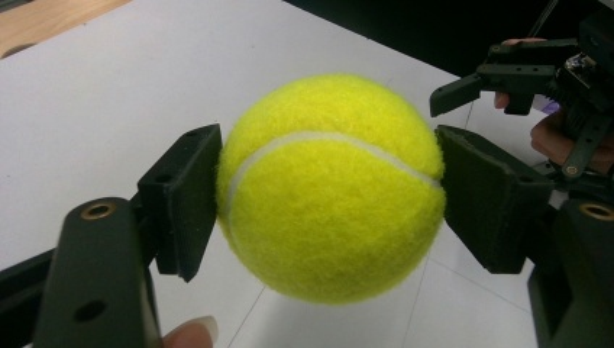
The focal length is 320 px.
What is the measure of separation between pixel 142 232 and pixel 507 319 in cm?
24.5

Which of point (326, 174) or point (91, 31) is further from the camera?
point (91, 31)

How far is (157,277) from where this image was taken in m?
0.192

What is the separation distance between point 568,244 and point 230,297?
176 millimetres

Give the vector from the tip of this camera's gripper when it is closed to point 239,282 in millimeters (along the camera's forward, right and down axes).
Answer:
(93, -48, 73)

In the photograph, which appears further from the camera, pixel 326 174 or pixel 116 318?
pixel 326 174

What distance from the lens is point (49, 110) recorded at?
0.248 m

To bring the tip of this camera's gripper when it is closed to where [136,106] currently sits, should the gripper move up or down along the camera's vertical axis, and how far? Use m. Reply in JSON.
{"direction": "up", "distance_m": 0.053}

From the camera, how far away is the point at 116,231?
0.217ft

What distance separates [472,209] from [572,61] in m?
0.215

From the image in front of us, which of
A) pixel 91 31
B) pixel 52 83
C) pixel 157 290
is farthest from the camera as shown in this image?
pixel 91 31

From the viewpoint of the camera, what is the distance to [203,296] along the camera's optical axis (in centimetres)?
19.1

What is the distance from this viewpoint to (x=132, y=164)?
235 millimetres

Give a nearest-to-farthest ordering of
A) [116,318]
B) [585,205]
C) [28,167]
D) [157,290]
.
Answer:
1. [116,318]
2. [585,205]
3. [157,290]
4. [28,167]

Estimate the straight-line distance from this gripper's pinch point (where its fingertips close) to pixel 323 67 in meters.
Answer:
0.270

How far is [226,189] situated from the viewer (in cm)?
9.2

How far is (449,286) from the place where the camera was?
0.737 feet

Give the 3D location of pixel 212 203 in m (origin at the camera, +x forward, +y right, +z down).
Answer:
(0.099, -0.030, 0.009)

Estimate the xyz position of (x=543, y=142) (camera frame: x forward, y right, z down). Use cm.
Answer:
(25.8, 19.6, -2.6)

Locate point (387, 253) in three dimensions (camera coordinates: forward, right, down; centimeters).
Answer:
(8.5, 2.2, 2.1)

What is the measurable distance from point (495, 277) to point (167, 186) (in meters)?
0.250

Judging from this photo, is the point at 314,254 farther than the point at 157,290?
No

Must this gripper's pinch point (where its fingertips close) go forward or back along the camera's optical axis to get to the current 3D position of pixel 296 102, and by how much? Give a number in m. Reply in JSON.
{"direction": "back", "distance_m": 0.020}

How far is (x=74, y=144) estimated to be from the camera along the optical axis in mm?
236

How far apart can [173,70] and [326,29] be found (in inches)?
7.97

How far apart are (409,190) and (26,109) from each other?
30.1cm

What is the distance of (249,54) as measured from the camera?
34.0cm
